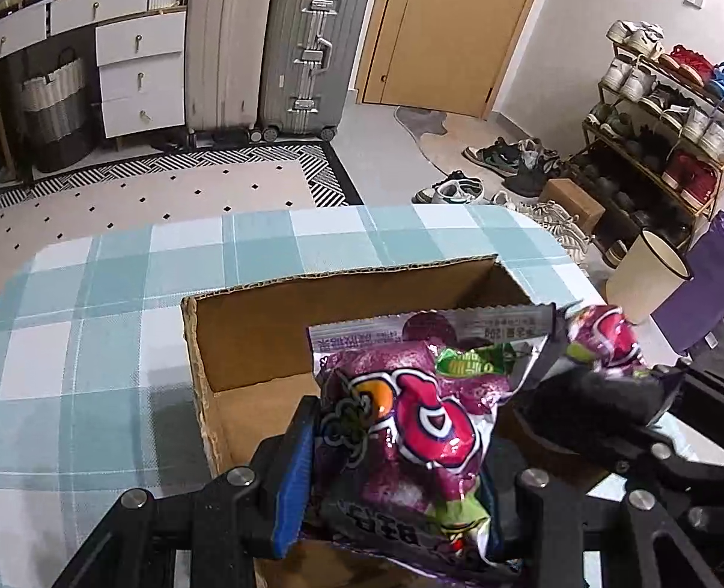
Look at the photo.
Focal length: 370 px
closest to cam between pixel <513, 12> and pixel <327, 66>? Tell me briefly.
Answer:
Pixel <327, 66> sits closer.
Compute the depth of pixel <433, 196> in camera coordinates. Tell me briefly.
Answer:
Somewhere near 45.1 in.
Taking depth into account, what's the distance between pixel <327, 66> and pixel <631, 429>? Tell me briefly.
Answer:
Close to 58.6 in.
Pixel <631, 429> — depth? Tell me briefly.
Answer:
3.4 in, roughly.
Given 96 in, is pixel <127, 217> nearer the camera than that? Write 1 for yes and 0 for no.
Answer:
1
